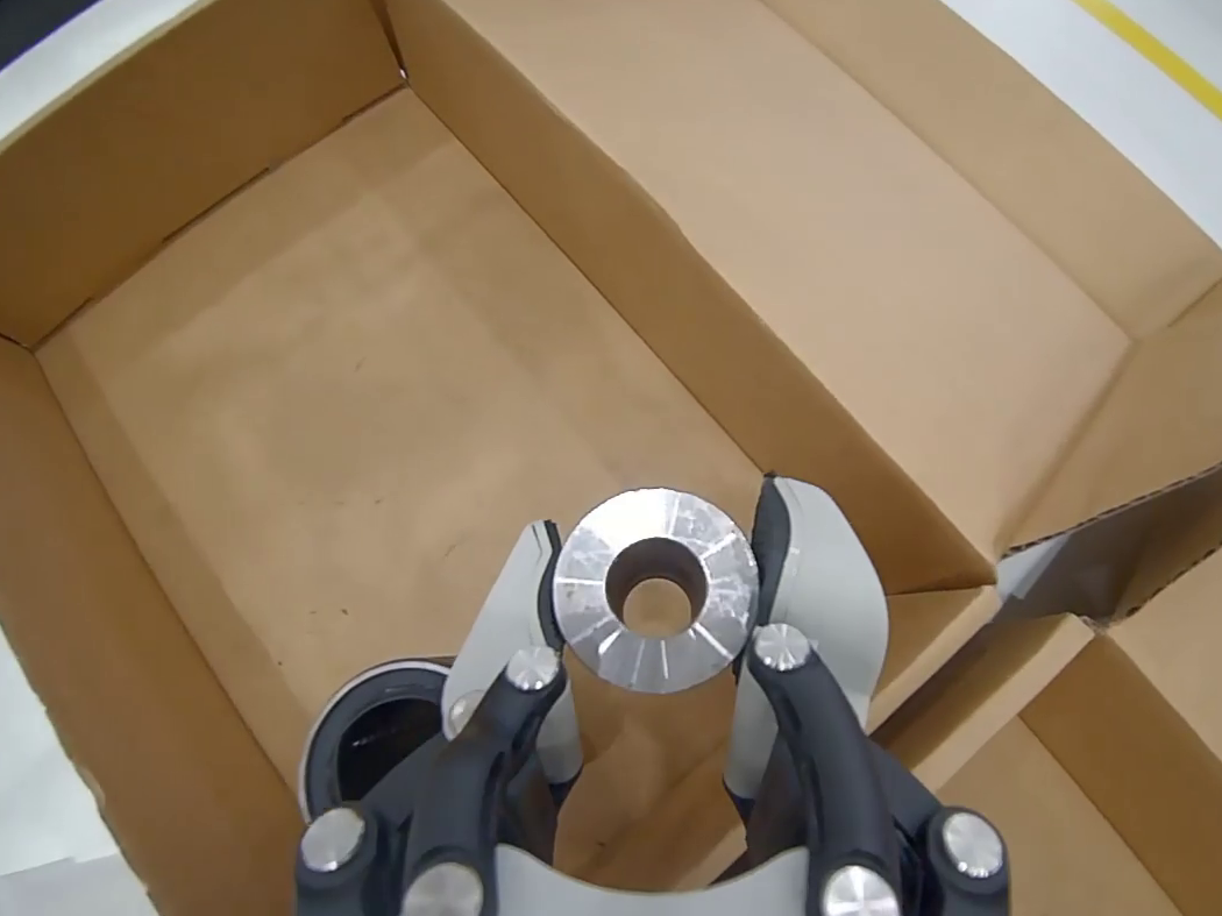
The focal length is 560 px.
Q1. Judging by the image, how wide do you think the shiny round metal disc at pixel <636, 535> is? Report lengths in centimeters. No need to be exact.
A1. ~4 cm

